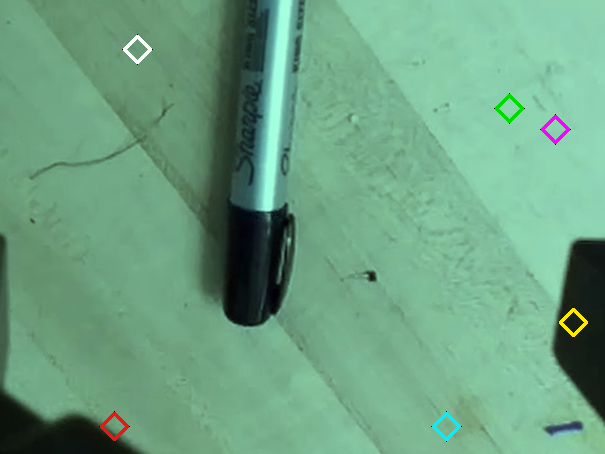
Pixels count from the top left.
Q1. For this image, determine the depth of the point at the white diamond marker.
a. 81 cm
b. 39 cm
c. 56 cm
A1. b

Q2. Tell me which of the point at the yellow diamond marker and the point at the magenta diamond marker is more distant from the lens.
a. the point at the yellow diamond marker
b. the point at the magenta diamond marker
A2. b

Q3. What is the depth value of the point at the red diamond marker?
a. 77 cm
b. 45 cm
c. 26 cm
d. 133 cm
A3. b

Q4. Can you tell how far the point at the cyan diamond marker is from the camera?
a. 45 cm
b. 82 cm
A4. a

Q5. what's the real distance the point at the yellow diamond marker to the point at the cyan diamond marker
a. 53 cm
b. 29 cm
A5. b

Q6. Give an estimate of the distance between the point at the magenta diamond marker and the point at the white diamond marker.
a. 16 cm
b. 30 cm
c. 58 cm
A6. a

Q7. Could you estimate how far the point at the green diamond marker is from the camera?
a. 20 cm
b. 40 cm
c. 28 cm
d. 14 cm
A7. b

